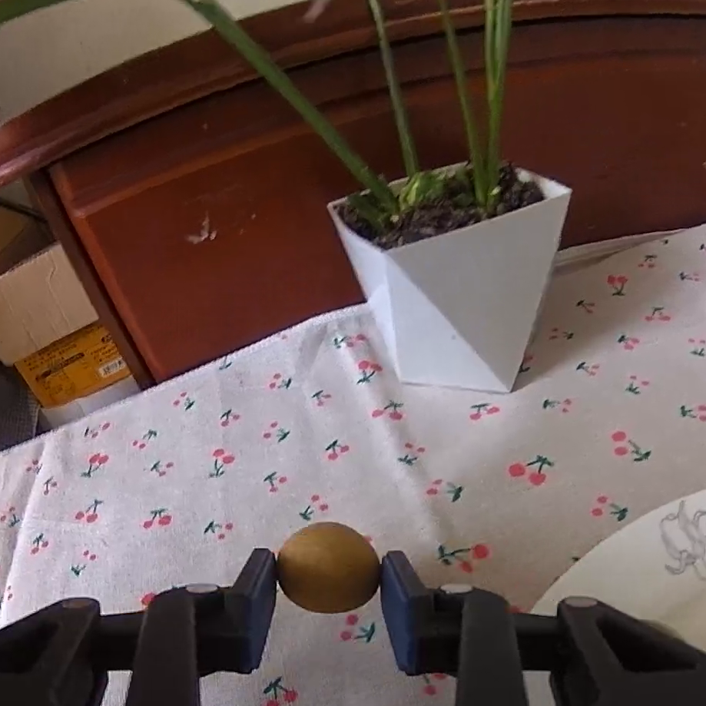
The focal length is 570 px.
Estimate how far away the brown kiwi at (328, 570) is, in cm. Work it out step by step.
Physical size ≈ 2.3 cm
Edge pixels: (324, 522), (333, 613)
Apparent size = √((333 - 324)² + (613 - 522)²) = 91 px
Distance from the camera = focal length × physical size / apparent size = 570 × 2.3 / 91 = 14.4 cm
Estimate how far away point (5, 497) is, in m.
0.285
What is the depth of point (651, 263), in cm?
28.3
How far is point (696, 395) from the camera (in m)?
0.209
